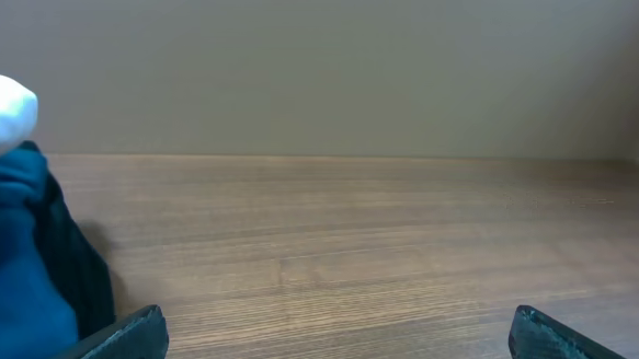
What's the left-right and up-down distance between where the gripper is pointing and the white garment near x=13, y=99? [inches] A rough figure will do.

8 inches left, 1 inch up

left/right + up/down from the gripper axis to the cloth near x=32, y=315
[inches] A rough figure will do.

7 inches left; 3 inches down

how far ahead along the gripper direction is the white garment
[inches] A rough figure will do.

6 inches

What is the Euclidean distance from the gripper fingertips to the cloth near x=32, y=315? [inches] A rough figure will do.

8 inches

